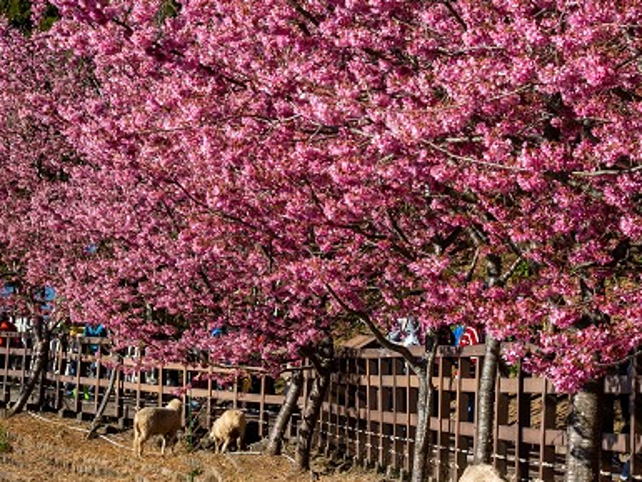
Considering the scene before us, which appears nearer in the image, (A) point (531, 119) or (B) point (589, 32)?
(B) point (589, 32)

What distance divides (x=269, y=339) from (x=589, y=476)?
7.26 meters

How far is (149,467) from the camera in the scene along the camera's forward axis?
1980cm

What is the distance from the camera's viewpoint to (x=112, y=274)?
21.4 metres

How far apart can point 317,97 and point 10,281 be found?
18.7 meters

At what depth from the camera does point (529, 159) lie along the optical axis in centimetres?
812

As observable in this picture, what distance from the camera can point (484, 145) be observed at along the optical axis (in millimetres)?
8897

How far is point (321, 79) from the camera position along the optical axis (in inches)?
386

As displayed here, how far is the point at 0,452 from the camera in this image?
885 inches

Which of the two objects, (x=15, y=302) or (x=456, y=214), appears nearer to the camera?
(x=456, y=214)

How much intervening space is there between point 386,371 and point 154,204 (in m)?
4.15

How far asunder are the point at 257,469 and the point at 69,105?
21.8 ft

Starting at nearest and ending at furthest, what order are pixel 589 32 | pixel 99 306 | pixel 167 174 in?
pixel 589 32 → pixel 167 174 → pixel 99 306

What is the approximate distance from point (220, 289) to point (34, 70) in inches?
430

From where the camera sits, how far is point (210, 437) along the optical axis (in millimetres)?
21446

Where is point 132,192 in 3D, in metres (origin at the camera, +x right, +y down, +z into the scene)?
(-2.61, -0.67, 19.14)

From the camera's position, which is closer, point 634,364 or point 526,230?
point 526,230

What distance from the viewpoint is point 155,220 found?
19.1 m

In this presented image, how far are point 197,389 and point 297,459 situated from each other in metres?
4.53

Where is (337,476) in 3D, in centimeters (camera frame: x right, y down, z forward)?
(20, 290, 1757)

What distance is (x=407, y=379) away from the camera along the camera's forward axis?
1629cm

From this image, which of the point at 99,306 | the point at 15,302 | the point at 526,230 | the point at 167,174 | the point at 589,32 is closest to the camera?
the point at 589,32

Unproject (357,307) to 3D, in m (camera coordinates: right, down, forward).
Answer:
(0.33, 0.60, 12.69)
